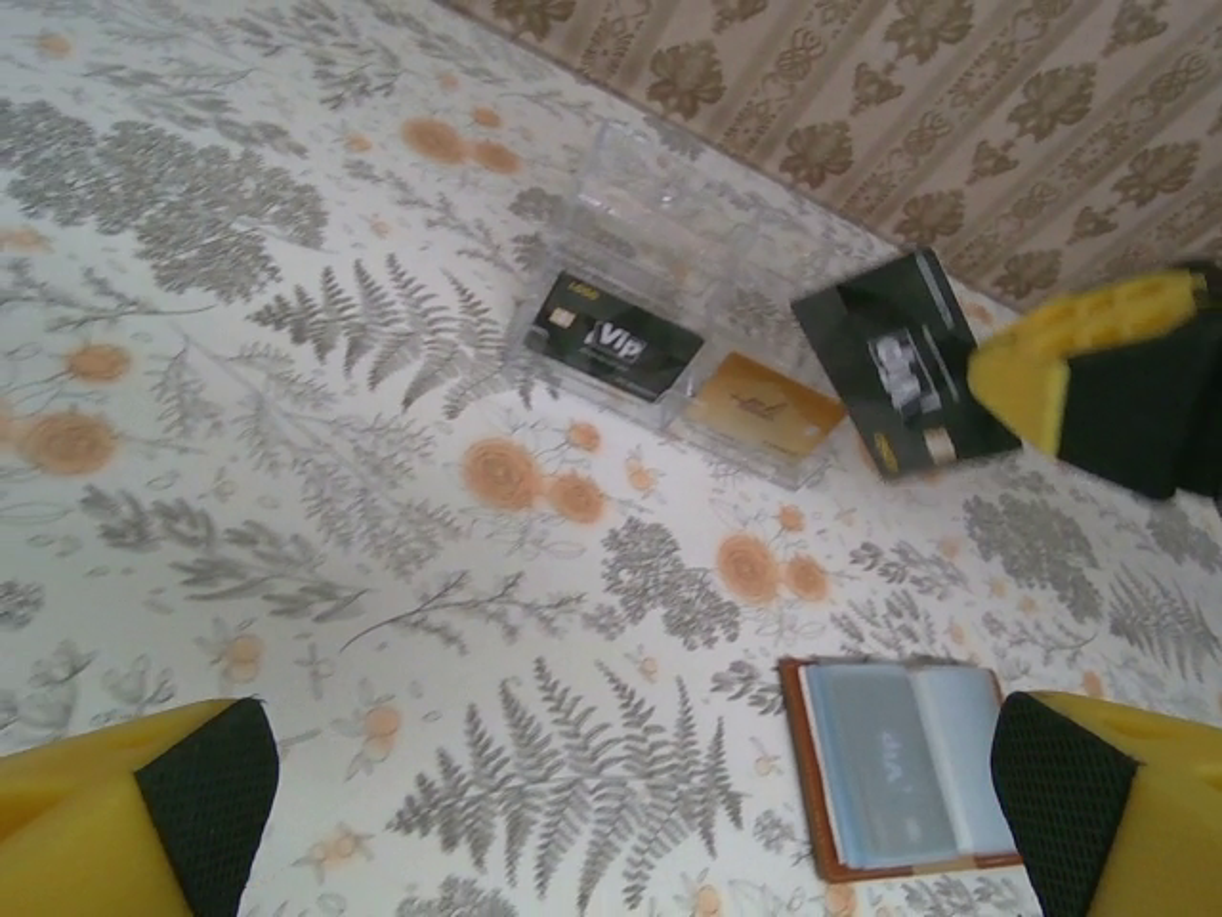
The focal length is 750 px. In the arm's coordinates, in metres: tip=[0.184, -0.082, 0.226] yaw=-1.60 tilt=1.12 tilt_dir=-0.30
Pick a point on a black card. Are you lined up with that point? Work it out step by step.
Black card: pixel (596, 333)
Going straight down, the gripper lands at: (321, 877)
Error right in the image ≈ 0.083 m
Error up in the image ≈ 0.262 m
Image right, in the arm's axes = (cos(yaw), sin(yaw)) = (cos(-1.60), sin(-1.60)) = (-0.029, -1.000)
Image up, in the arm's axes = (-sin(yaw), cos(yaw)) = (1.000, -0.029)
Move = error right · image right + error up · image up = 0.083 · (-0.029, -1.000) + 0.262 · (1.000, -0.029) = (0.260, -0.091) m
Goal = tip + move = (0.184, -0.082) + (0.260, -0.091) = (0.444, -0.173) m
Length of the move = √(0.260² + (-0.091)²) = 0.275 m
Lined up (within 0.02 m)? 0.275 ≥ 0.02, so no
